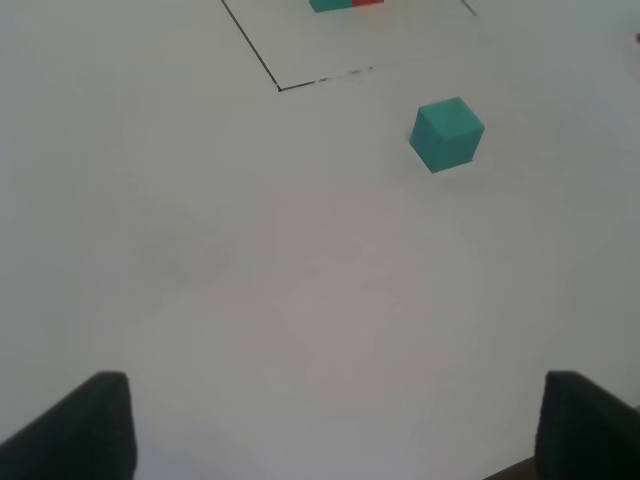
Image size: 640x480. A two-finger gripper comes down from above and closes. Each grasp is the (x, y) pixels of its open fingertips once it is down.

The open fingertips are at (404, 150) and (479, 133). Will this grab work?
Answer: Yes

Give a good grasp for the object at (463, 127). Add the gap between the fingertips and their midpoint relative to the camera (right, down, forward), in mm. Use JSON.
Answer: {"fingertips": [[403, 125], [487, 159]], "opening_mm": 78, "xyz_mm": [101, -86, 516]}

